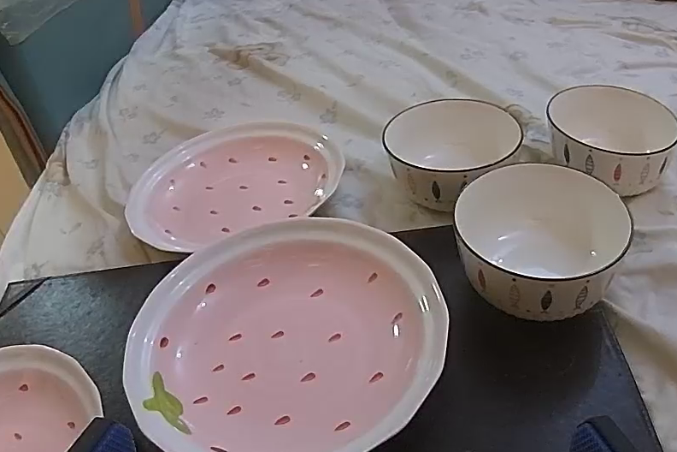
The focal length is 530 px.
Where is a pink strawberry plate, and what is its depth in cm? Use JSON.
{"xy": [286, 349], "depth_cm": 33.0}
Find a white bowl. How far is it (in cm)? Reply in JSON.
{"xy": [543, 237], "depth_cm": 34.8}
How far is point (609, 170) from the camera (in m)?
0.356
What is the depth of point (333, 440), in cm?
27.0
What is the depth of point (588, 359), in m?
0.296
